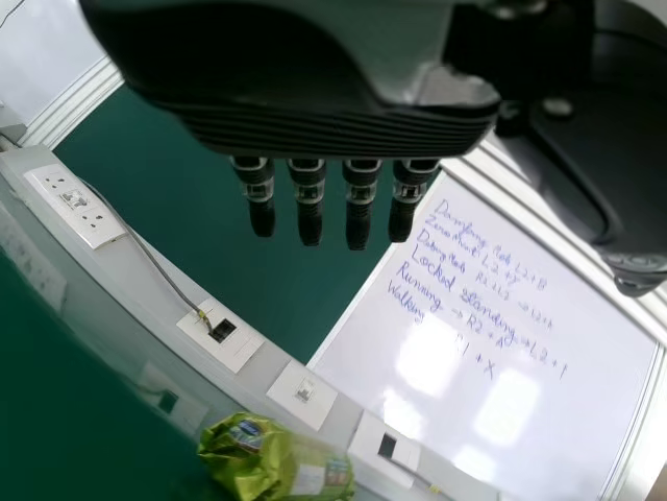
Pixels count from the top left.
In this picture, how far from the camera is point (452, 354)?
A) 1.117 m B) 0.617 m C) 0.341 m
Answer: B
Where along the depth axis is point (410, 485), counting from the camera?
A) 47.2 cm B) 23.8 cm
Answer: A
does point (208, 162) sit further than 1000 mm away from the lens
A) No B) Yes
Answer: A
